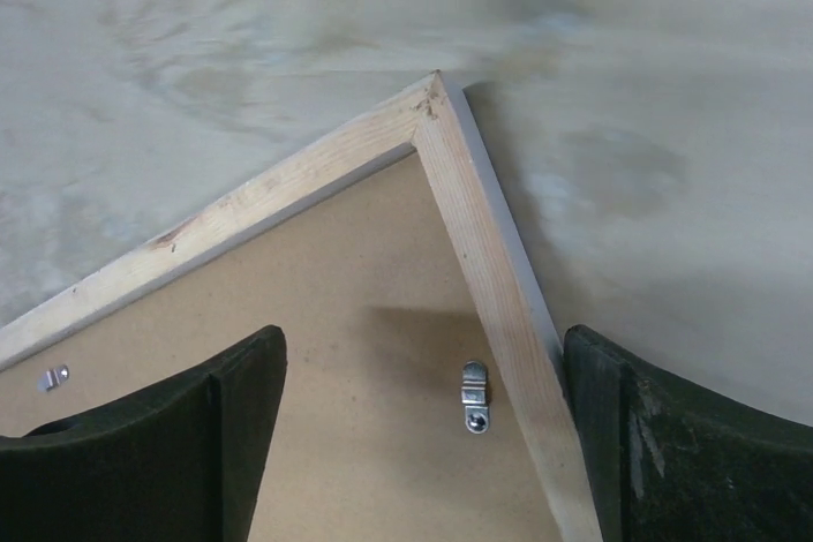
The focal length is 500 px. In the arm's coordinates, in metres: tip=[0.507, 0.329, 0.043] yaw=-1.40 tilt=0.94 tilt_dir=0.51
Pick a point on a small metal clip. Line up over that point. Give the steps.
Small metal clip: pixel (54, 377)
Where the gripper would land: (449, 329)
Error right in the picture ≈ -0.222 m
Error up in the picture ≈ -0.036 m
Picture right, in the arm's axes = (cos(yaw), sin(yaw)) = (cos(-1.40), sin(-1.40)) = (0.170, -0.985)
Picture up, in the arm's axes = (-sin(yaw), cos(yaw)) = (0.985, 0.170)
Move = error right × picture right + error up × picture up = -0.222 × (0.170, -0.985) + (-0.036) × (0.985, 0.170) = (-0.073, 0.213) m
Target = tip + move = (0.507, 0.329) + (-0.073, 0.213) = (0.434, 0.542) m
Distance to move = √((-0.073)² + 0.213²) = 0.225 m
Lined up to begin with (within 0.02 m)? 0.225 ≥ 0.02, so no
